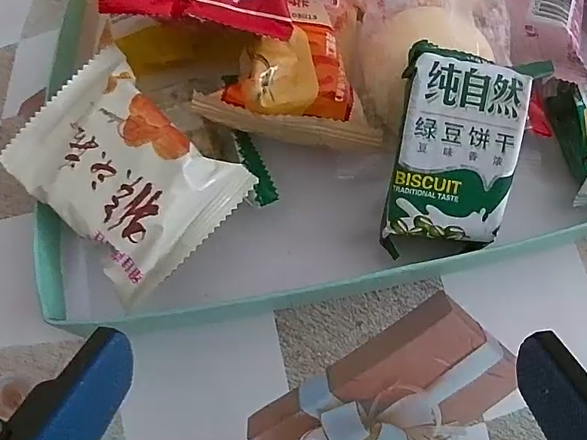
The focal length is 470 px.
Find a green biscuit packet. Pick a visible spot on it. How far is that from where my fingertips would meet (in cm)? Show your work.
Where the fingertips would meet: pixel (324, 323), depth ≈ 12.9 cm
Green biscuit packet: pixel (455, 146), depth ≈ 14.7 cm
Forward = object depth - fingertip depth = 14.7 - 12.9 = 1.8 cm
Right of the fingertips ≈ 4.3 cm
Down from the fingertips ≈ -5.2 cm
Straight-line distance = sqrt(forward^2 + right^2 + down^2) = sqrt(1.8^2 + 4.3^2 + (-5.2)^2) = 7.0 cm
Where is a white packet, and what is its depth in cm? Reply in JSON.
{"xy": [132, 170], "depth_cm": 14.8}
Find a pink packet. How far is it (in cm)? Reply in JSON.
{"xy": [551, 0], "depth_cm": 18.5}
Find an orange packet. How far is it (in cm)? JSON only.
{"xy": [290, 74], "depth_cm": 16.2}
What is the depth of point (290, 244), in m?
0.181
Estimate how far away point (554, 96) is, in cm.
19.7
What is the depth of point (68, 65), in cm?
19.7
